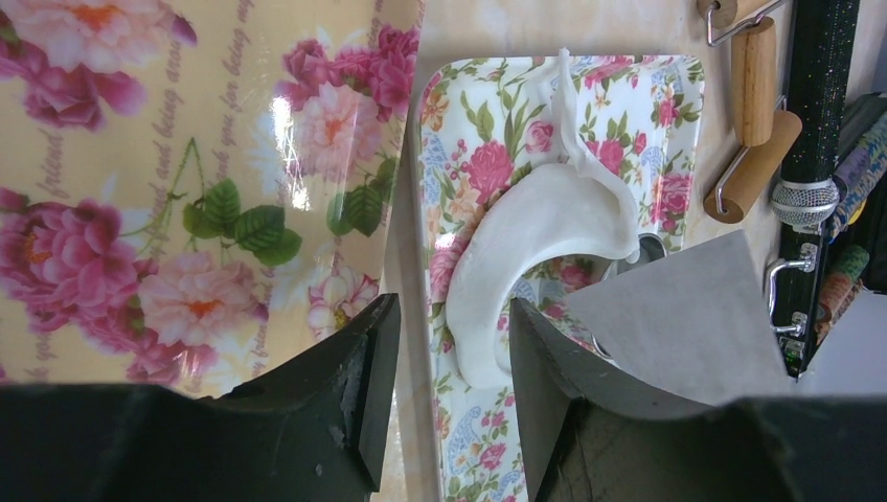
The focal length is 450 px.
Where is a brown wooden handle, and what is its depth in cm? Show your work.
Position in the image: (755, 169)
Edge pixels: (743, 158), (770, 179)
Size in the image = √((770 − 743)² + (179 − 158)²) = 34 px
Actual size ≈ 2.7 cm
Distance from the camera = focal length × actual size ÷ size in the image = 450 × 2.7 ÷ 34 = 35.7 cm
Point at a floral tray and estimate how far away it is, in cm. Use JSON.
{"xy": [481, 140], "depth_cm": 19.6}
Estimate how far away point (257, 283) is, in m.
0.149
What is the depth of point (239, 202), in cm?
13.9
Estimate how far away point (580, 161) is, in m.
0.225
